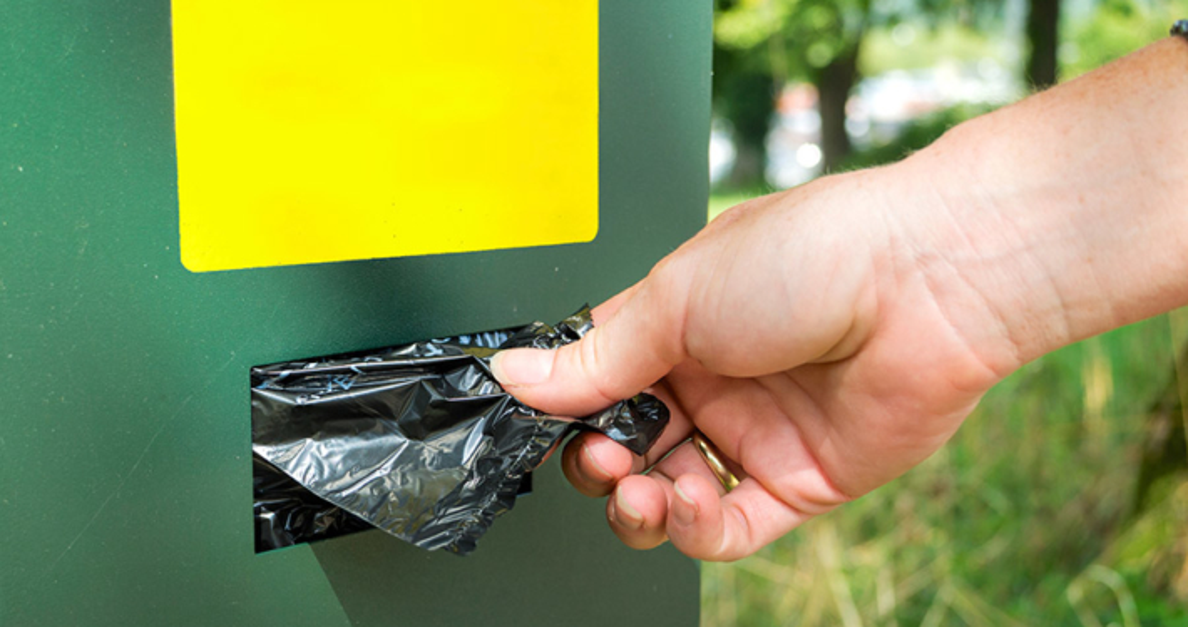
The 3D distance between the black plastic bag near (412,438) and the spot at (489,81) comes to 14cm.
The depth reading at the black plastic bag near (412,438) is 47cm.
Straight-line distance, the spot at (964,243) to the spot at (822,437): 11cm.
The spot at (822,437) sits 57cm from the camera.
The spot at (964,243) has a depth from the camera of 51cm.
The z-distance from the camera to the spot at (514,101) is 51cm.
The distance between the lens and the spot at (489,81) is 50cm.
